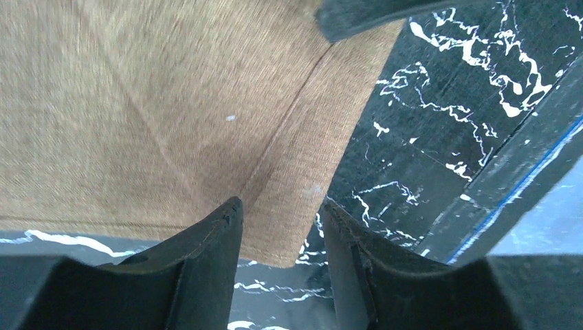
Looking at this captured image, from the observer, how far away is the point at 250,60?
0.163 metres

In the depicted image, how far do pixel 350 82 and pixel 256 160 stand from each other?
2.94 inches

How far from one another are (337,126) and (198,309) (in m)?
0.137

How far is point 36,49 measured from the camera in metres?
0.136

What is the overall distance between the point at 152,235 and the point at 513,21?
0.964 ft

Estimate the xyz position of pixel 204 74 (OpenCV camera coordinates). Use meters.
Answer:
(-0.043, -0.049, 0.157)

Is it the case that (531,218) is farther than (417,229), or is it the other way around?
(531,218)

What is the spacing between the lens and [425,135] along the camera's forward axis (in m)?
0.236

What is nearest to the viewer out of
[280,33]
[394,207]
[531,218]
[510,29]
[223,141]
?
[280,33]

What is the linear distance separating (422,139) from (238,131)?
0.491 ft

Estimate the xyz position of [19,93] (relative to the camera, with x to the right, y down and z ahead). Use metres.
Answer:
(-0.130, -0.036, 0.143)

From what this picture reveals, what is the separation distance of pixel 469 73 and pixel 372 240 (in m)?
0.192

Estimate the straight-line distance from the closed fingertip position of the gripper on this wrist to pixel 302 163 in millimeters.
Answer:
52

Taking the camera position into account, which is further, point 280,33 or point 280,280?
point 280,280

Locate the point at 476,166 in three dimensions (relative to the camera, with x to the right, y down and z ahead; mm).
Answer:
(178, -2, 275)

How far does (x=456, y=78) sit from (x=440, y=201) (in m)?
0.122

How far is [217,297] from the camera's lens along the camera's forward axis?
0.313 feet

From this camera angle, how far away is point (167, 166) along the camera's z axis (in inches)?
7.23

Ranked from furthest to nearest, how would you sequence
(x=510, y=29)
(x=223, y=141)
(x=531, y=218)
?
(x=531, y=218), (x=510, y=29), (x=223, y=141)

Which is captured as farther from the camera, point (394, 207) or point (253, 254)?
point (394, 207)

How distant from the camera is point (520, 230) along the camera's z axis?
14.29 inches

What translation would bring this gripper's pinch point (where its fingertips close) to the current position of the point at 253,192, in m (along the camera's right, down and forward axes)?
(-0.020, -0.001, 0.050)

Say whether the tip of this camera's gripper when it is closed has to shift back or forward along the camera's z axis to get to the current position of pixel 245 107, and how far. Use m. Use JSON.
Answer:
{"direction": "forward", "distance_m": 0.025}

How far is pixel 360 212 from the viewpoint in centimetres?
25.9

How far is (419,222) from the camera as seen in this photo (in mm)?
293

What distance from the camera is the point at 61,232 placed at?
7.24 inches

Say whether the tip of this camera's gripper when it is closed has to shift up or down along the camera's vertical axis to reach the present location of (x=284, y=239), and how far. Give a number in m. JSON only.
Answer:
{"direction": "down", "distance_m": 0.033}
